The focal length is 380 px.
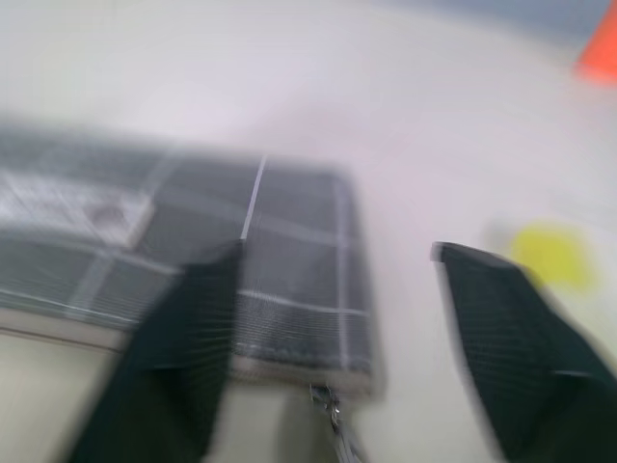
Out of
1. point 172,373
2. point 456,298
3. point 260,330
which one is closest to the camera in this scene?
point 172,373

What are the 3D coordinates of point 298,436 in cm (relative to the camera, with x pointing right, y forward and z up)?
(-0.1, 11.2, -6.1)

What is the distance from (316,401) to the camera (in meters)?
0.119

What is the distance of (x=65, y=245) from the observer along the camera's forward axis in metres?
0.139

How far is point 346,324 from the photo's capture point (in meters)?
0.131

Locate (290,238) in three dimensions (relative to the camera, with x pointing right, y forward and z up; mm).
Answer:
(-5, 160, -3)

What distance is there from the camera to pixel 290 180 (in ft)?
0.623

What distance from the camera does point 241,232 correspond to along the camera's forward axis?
15.6 cm

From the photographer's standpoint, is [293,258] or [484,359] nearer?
[484,359]

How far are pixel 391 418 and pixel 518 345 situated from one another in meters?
0.065

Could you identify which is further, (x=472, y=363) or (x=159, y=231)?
(x=159, y=231)

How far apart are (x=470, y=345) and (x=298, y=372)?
0.057m

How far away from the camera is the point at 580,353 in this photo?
0.203 ft

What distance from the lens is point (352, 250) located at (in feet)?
0.523

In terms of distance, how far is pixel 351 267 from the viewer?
0.496 ft

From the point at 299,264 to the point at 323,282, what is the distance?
12mm

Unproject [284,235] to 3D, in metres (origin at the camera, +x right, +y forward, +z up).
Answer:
(-0.008, 0.160, -0.002)

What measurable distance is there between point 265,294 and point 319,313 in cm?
2.0

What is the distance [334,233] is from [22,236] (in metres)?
0.121

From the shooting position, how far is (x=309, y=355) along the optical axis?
12.2 centimetres

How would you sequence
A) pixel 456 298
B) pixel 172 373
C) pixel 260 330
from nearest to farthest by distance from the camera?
pixel 172 373
pixel 456 298
pixel 260 330

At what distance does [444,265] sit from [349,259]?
0.059 m

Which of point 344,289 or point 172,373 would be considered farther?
point 344,289
